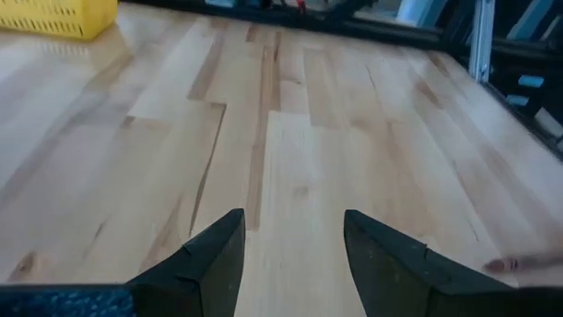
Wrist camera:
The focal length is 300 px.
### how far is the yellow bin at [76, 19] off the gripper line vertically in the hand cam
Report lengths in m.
up by 0.103 m

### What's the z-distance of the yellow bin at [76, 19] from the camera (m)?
0.354 m

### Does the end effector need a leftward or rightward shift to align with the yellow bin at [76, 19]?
left

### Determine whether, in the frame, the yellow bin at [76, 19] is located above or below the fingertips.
above

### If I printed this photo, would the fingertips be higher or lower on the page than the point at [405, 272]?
higher

